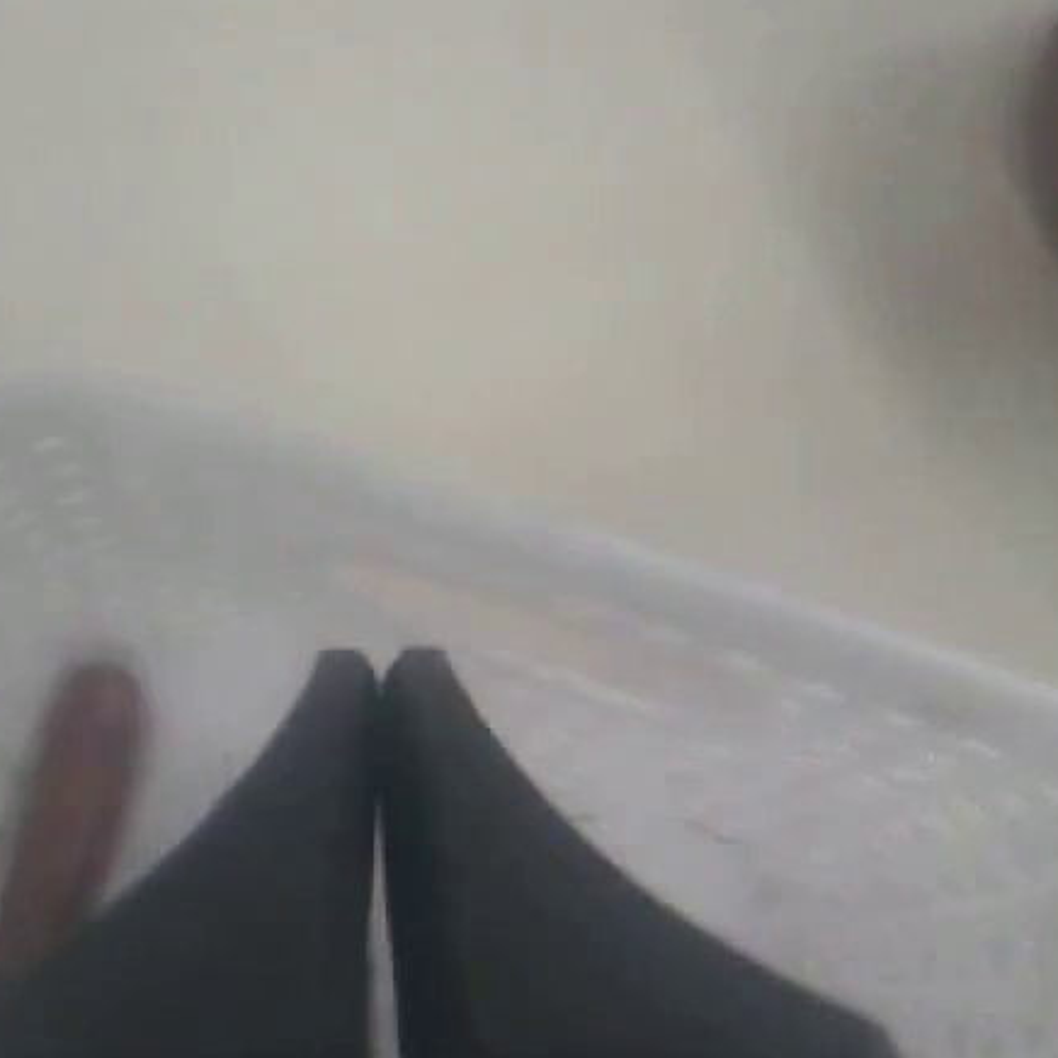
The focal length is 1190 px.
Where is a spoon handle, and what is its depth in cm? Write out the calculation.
Position in the image: (66, 799)
Endpoints: (16, 809), (119, 843)
Apparent size = √((119 − 16)² + (843 − 809)²) = 108 px
Actual size ≈ 1.9 cm
Depth = focal length × actual size ÷ apparent size = 1190 × 1.9 ÷ 108 = 20.9 cm
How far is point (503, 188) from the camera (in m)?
0.270
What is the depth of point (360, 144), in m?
0.272
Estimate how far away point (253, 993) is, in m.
0.058
